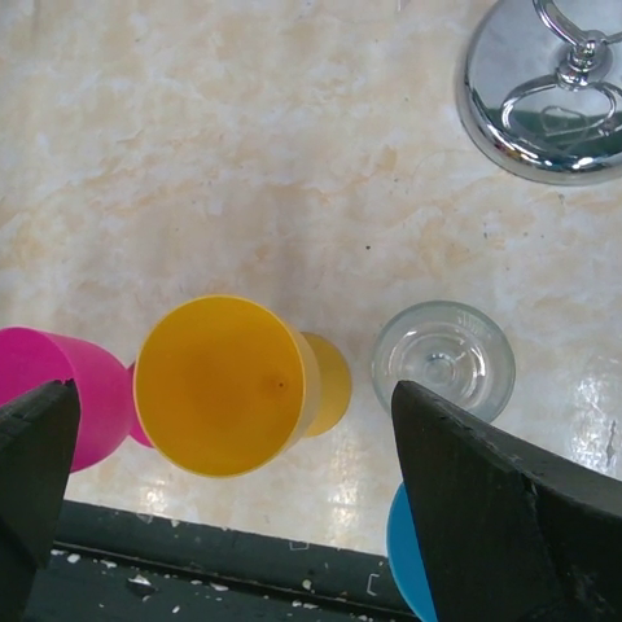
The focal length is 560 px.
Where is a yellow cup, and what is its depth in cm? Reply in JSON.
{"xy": [242, 382], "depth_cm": 29.1}
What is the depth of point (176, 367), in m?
0.280
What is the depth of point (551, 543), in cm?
7.3
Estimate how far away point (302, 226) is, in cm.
42.2
